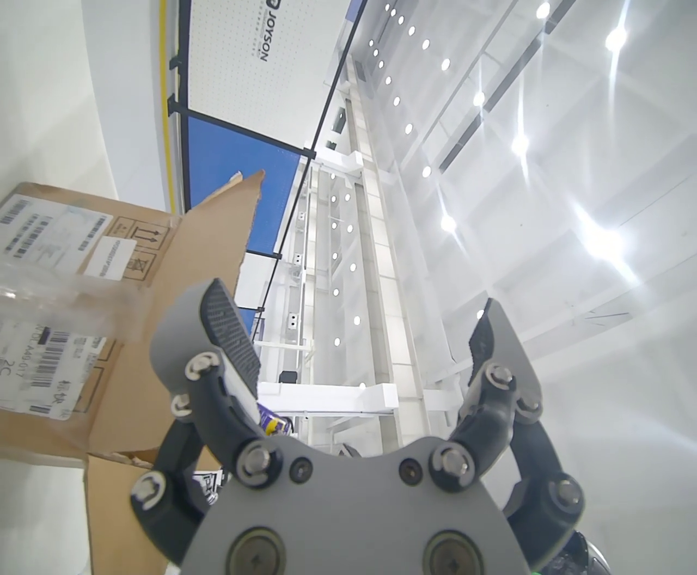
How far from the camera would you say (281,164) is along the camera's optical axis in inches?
91.59

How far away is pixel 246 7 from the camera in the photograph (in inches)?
56.72

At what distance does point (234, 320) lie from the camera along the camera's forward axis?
0.103 meters

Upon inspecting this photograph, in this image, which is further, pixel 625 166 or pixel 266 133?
pixel 625 166

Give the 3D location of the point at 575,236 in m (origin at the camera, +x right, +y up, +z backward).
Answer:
(2.767, 0.649, -3.164)

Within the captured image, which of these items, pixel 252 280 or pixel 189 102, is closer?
pixel 189 102

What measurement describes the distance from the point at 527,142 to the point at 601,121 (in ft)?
3.118

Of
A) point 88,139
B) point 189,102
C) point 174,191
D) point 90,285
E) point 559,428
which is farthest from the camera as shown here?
point 559,428

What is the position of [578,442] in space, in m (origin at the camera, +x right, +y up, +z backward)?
(2.584, -1.807, -2.815)

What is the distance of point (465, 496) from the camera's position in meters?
0.052

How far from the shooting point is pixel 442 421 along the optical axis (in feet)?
14.628

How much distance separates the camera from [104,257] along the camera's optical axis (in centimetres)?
21.9

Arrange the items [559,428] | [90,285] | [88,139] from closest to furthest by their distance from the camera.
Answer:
[90,285]
[88,139]
[559,428]

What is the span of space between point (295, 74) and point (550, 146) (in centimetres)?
354.0

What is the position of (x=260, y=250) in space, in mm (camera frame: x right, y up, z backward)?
(-1208, 480, -3272)

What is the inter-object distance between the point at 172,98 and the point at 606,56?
4.702m

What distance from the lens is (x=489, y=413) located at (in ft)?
0.227

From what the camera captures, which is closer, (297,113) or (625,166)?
(297,113)

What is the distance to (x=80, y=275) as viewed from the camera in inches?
8.03

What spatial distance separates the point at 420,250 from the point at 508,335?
5437 millimetres

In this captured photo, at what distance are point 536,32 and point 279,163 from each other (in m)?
4.357

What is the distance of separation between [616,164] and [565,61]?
1.669m

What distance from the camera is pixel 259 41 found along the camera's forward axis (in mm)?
1594
